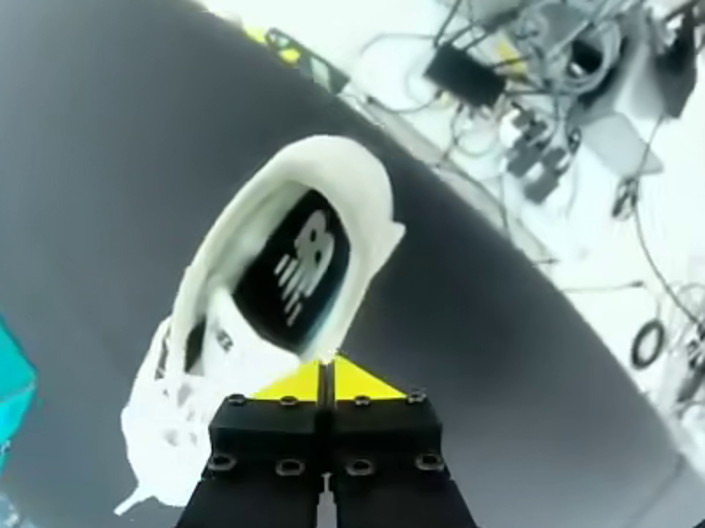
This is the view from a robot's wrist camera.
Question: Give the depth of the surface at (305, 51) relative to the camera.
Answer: approximately 93.3 centimeters

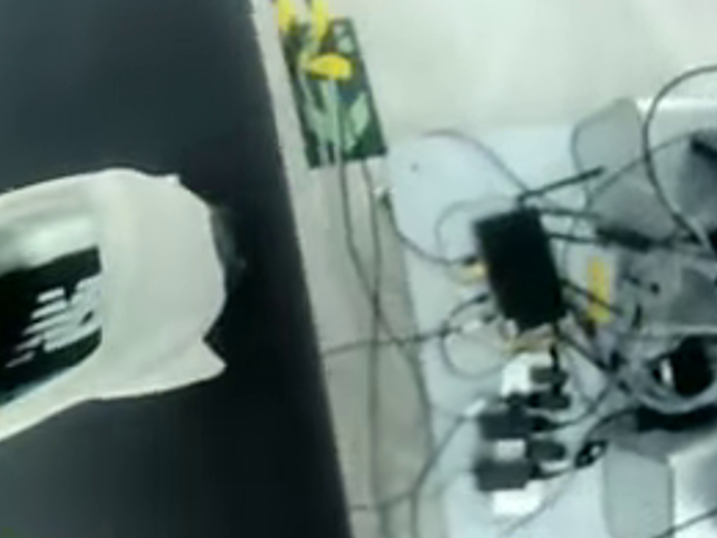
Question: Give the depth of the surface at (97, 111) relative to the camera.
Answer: approximately 25.7 centimeters

